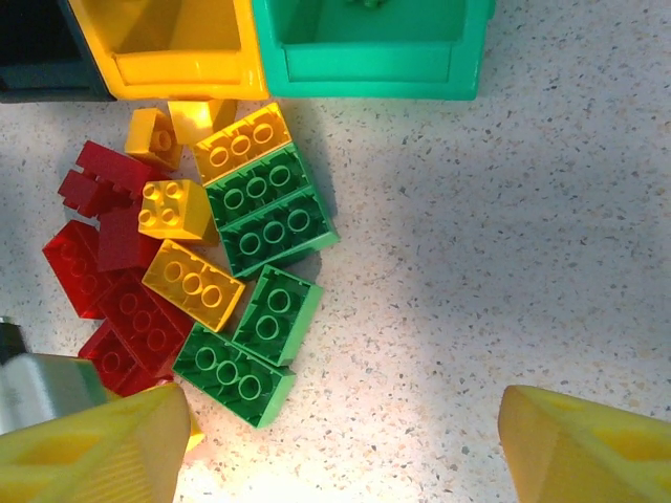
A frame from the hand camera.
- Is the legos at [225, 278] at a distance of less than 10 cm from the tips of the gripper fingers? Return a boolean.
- False
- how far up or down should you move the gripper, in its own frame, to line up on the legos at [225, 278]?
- Down: 4.7 cm
